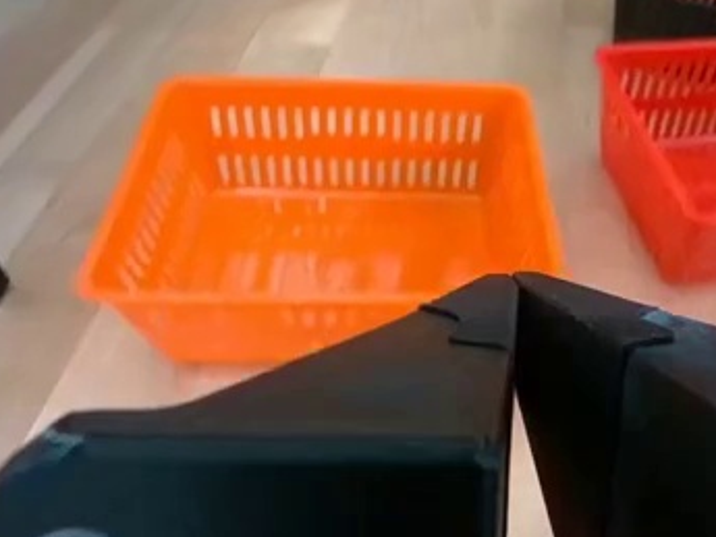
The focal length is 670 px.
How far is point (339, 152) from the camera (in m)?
0.30
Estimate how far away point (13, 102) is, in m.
0.33
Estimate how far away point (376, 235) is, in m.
0.29
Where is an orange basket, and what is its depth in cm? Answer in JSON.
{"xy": [320, 212], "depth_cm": 30.0}
